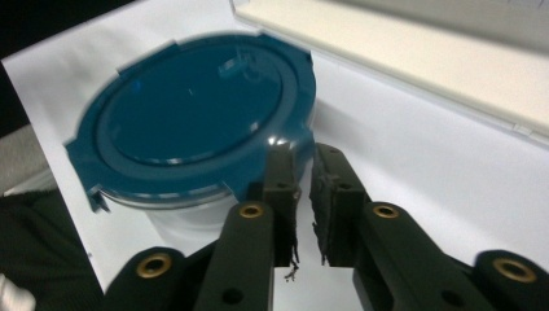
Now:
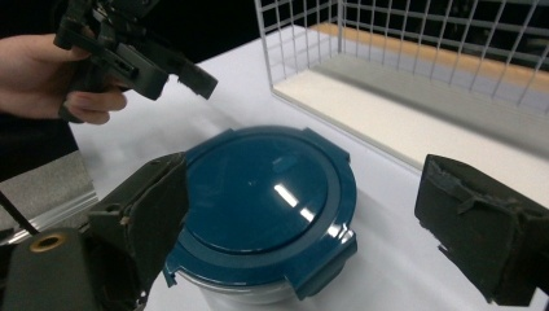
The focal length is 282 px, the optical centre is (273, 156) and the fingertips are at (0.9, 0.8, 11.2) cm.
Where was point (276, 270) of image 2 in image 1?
[214, 178]
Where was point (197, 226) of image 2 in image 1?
[124, 142]
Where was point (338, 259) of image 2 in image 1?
[294, 162]
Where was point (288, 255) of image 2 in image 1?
[229, 161]
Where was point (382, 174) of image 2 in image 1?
[356, 88]
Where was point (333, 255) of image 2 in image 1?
[284, 157]
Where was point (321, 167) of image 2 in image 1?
[276, 69]
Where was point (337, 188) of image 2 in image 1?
[293, 89]
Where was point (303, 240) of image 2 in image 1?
[249, 144]
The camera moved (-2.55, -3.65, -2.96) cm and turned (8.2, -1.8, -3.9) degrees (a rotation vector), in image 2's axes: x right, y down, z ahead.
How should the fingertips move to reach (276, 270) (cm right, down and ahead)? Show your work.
In image 1: (214, 178)
Lens distortion: small
Corrected for the turn = (214, 178) rotated by (-8.2, 1.8, 3.9) degrees = (219, 215)
Shift in x = 219 - 276 = -57 px
Pixels from centre = 219 - 273 = -54 px
Depth = (focal length * move right - pixels from centre * move ahead) / shift = (282 * (-2.55) - (-54) * (-2.96)) / (-57) = (-719.1 - 159.84) / (-57) = -878.94 / (-57) = 15.4 cm
Right of the camera = (x - centre x) * depth / focal length = (276 - 273) * 15.4 / 282 = 0.2 cm
Down from the camera = (y - centre y) * depth / focal length = (270 - 156) * 15.4 / 282 = 6.2 cm
From the fingertips = (right, down, depth) - fingertips = (0.2, 6.2, 15.4) - (0.9, 0.8, 11.2) = (-0.7, 5.4, 4.2) cm
Would closing now pinch that exact spot? no
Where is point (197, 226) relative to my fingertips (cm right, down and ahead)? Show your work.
In image 1: (124, 142)
Lens distortion: small
Corrected for the turn = (124, 142) rotated by (-8.2, 1.8, 3.9) degrees = (135, 173)
Shift in x = 135 - 197 = -62 px
Pixels from centre = 135 - 273 = -138 px
Depth = (focal length * move right - pixels from centre * move ahead) / shift = (282 * (-2.55) - (-138) * (-2.96)) / (-62) = (-719.1 - 408.48) / (-62) = -1127.58 / (-62) = 18.2 cm
Right of the camera = (x - centre x) * depth / focal length = (197 - 273) * 18.2 / 282 = -4.9 cm
Down from the camera = (y - centre y) * depth / focal length = (226 - 156) * 18.2 / 282 = 4.5 cm
From the fingertips = (right, down, depth) - fingertips = (-4.9, 4.5, 18.2) - (0.9, 0.8, 11.2) = (-5.8, 3.7, 7.0) cm
Would closing now pinch that exact spot? no
